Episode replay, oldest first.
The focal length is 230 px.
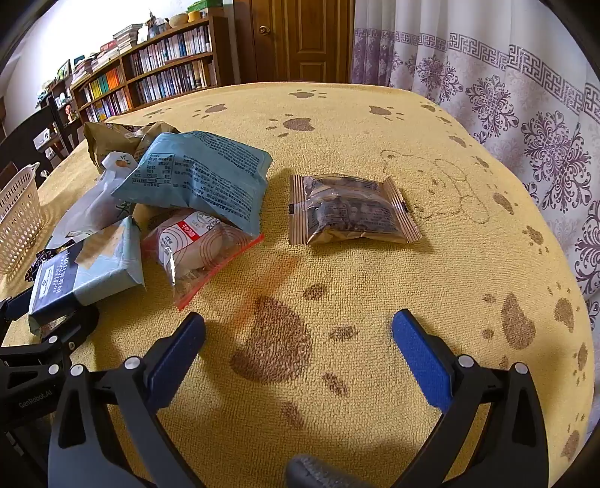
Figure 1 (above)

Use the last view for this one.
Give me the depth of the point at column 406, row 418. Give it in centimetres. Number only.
7.7

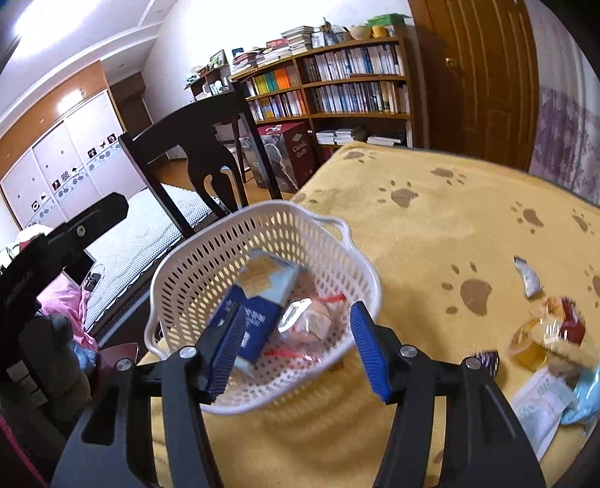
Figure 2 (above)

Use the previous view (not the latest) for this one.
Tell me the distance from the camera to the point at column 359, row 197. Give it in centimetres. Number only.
14.0

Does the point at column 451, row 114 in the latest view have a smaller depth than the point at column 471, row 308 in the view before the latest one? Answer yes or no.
No

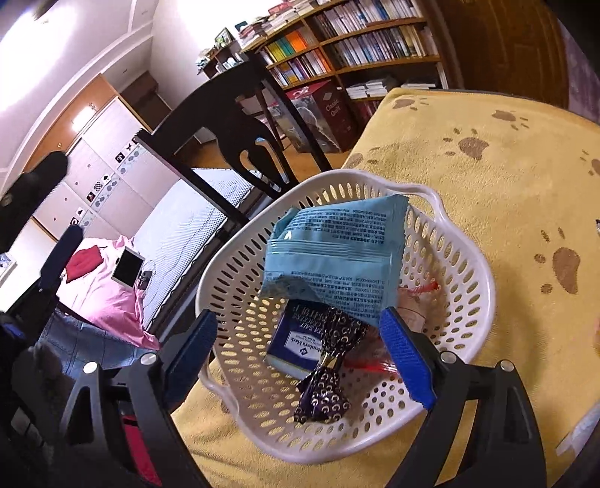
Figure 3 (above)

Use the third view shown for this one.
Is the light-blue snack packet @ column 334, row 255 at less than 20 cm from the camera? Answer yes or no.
Yes

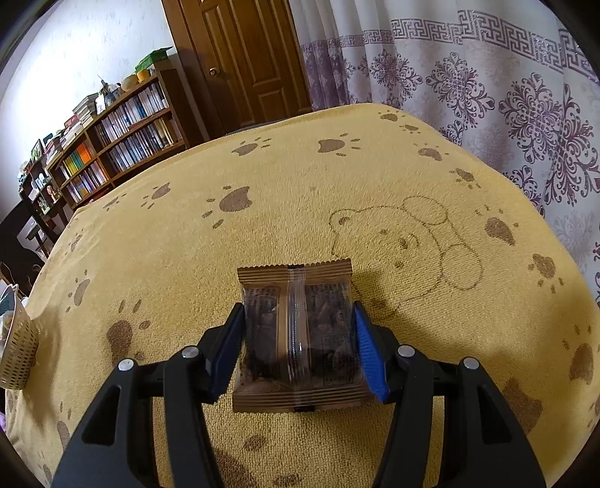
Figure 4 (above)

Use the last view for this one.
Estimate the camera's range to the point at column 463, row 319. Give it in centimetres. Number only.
10.4

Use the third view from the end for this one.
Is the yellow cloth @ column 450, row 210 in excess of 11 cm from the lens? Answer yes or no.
Yes

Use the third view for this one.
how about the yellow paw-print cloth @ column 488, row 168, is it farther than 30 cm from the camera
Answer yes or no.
No

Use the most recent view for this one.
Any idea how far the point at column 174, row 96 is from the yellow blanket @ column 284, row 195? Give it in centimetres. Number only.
147.0

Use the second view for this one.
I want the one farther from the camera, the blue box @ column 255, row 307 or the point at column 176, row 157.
point at column 176, row 157

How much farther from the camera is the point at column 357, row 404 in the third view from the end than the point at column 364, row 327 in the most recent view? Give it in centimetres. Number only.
5.3

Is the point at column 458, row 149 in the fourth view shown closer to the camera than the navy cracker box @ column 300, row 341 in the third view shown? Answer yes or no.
No

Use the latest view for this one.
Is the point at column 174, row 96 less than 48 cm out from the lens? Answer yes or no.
No

